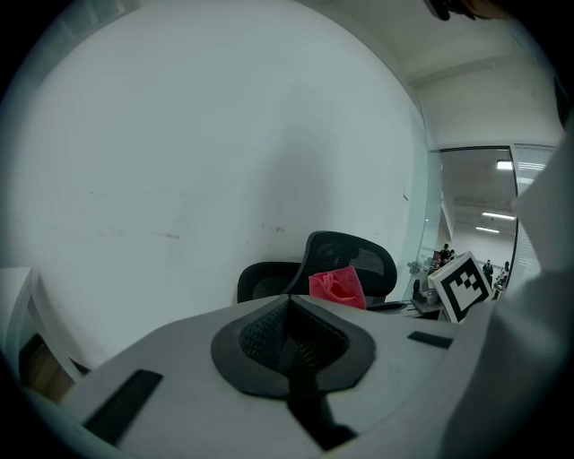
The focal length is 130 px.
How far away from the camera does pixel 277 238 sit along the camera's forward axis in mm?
383

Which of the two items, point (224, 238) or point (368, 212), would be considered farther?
point (368, 212)

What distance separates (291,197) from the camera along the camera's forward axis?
38.6 cm

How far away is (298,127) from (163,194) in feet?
1.379

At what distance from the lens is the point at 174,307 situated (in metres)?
0.280

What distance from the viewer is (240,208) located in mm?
334

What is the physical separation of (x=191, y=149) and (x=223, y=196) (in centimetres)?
14.9

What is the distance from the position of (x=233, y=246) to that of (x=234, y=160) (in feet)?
0.739

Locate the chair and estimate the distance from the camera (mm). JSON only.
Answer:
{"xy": [350, 261], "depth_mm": 344}

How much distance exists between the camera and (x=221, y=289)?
0.330m

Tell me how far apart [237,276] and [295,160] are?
0.374 metres

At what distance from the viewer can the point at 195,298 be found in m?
0.303

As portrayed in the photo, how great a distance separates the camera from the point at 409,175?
2.289 ft

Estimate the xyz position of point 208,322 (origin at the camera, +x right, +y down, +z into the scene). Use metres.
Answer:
(-0.046, 0.054, 0.062)

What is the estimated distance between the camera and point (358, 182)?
1.611 ft

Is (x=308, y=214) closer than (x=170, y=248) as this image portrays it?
No

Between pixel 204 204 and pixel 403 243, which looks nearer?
pixel 204 204

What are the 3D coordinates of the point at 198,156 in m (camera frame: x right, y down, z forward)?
(-0.220, -0.178, 0.274)
